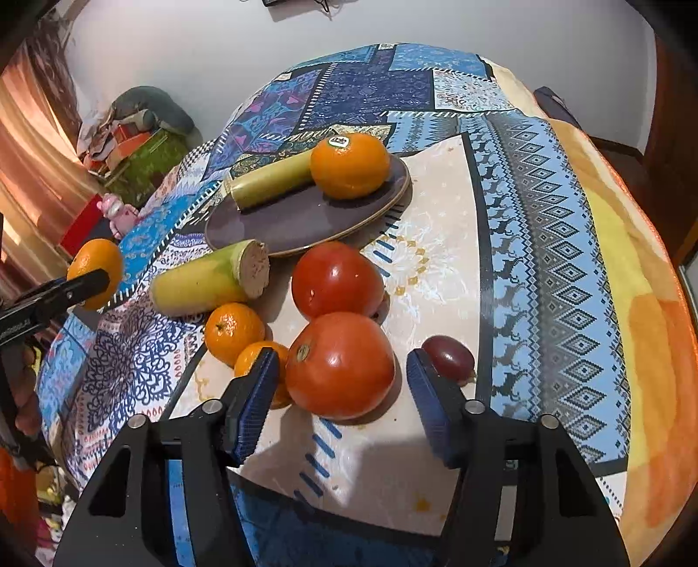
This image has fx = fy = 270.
> What's the distance to the dark red grape located at (447, 360) from the camera position (millimetres)? Leave out the unit.
109
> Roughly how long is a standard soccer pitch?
A standard soccer pitch is roughly 105 metres long.
> How long would a straight line from the dark red grape located at (447, 360) to the spot at pixel (426, 183) be (millimetres)? Leave out the unit.
154
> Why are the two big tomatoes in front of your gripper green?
They aren't green; both of the big tomatoes are red.
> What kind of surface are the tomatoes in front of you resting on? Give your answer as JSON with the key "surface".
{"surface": "a patterned, multicoloured cloth"}
> Say which is more distant from the camera: the spot at pixel (406, 165) or the spot at pixel (367, 147).
spot at pixel (406, 165)
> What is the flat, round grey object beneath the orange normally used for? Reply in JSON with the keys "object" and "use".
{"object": "plate", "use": "holding or serving food"}
